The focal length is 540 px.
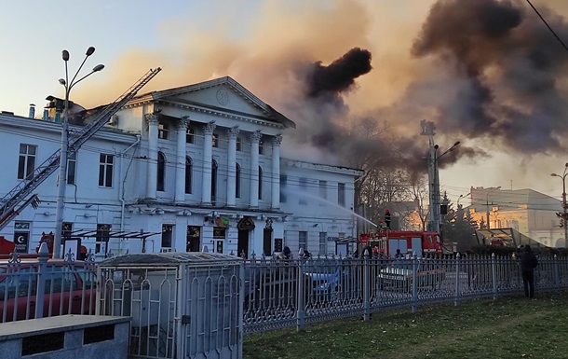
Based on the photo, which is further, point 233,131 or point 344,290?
point 233,131

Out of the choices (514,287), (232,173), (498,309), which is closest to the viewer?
(498,309)

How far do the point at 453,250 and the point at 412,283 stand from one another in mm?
29231

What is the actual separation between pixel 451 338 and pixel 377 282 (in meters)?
3.44

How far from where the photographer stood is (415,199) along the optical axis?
5619cm

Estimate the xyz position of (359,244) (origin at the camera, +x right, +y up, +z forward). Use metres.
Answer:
(4.56, -3.91, 32.19)

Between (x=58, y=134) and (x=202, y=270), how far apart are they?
2852 cm

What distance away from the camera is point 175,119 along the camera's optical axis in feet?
123

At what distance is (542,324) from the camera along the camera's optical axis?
11773 millimetres

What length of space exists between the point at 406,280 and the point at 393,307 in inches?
34.0

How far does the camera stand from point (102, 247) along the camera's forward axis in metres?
33.1

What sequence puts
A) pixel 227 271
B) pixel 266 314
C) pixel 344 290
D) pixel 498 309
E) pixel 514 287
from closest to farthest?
pixel 227 271
pixel 266 314
pixel 344 290
pixel 498 309
pixel 514 287

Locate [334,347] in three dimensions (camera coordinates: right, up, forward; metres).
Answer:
(0.86, -2.84, 9.09)

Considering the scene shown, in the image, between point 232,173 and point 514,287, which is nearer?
point 514,287

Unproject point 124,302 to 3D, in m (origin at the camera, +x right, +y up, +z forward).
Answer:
(-1.79, -1.38, 6.01)

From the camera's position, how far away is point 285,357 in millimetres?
8305

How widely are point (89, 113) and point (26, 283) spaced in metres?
33.6

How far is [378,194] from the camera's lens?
51.0 metres

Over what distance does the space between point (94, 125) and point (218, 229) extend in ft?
41.6

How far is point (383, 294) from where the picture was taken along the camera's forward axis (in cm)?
1358

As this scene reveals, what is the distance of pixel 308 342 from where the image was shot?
964cm

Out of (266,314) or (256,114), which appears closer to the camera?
(266,314)

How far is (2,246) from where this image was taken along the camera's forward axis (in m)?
21.6
